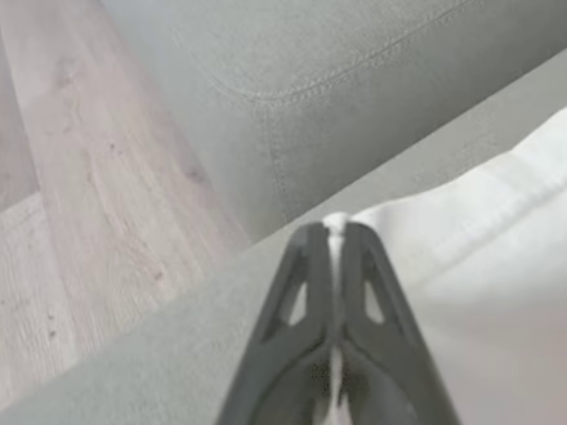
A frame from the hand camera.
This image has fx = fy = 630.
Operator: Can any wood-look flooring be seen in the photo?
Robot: Yes, on the left.
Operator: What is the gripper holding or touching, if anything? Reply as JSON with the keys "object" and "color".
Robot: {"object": "cloth", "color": "white"}
Operator: Estimate the camera's range to the spot at <538, 240>.
Robot: About 13.8 cm.
Operator: What's the 3D distance the spot at pixel <416, 85> to the spot at pixel <379, 10>?
Robot: About 7.0 cm.
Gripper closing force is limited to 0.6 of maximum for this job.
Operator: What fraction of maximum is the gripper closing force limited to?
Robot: 0.6 of maximum
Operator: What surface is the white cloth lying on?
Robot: It is lying on a grey upholstered surface that looks like a sofa.
Operator: Quick one: how much further out is the spot at pixel <0, 217> than the spot at pixel <416, 85>?
Robot: About 61.2 cm.
Operator: is the spot at pixel <527, 57> behind the spot at pixel <496, 193> depth-wise
Write 1 for yes and 0 for no.
Robot: 1
